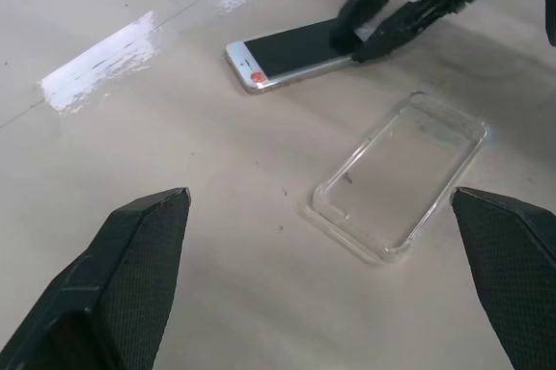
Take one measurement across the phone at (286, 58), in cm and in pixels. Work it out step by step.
True size ≈ 9.5 cm
Edges: (235, 71), (360, 40)
Apparent size = √((360 - 235)² + (71 - 40)²) = 129 px
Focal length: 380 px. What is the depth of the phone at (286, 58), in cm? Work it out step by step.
Distance = focal length × true size / apparent size = 380 × 9.5 / 129 = 28.0 cm
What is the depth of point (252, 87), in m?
0.249
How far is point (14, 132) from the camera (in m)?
0.231
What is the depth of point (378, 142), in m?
0.231
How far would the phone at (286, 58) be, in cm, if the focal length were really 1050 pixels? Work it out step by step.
Distance = focal length × true size / apparent size = 1050 × 9.5 / 129 = 77.3 cm
